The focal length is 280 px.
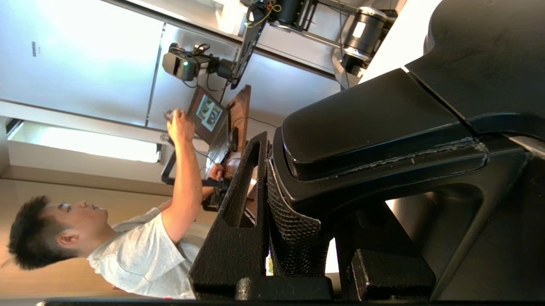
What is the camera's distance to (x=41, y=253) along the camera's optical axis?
2.937 feet

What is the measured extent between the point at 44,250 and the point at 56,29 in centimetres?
93.2

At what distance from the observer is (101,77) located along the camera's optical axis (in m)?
1.37

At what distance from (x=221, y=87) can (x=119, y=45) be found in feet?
1.65

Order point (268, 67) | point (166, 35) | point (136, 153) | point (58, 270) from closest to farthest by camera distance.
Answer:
point (166, 35) < point (268, 67) < point (58, 270) < point (136, 153)

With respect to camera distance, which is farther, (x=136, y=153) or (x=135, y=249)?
(x=136, y=153)

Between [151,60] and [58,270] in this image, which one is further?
[58,270]

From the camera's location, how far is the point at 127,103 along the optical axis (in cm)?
149.8

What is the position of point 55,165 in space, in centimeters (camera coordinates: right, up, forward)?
(-223.1, -8.0, 280.1)

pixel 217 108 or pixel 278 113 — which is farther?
pixel 278 113

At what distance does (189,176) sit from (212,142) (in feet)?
2.08

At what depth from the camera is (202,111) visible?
1.42 meters

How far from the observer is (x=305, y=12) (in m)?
1.10

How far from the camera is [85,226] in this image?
96.5cm

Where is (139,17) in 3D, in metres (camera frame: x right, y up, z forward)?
(-0.593, 0.621, 1.219)

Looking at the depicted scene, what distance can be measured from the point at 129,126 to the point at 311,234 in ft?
5.74

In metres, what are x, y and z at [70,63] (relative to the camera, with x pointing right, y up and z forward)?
(-0.962, 0.442, 1.295)

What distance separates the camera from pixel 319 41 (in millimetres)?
1139

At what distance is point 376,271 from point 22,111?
1.90m

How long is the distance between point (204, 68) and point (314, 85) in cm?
76.5

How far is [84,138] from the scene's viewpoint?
9.872ft

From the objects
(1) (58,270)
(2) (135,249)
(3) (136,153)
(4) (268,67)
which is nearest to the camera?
(2) (135,249)

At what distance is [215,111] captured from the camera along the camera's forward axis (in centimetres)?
135.8
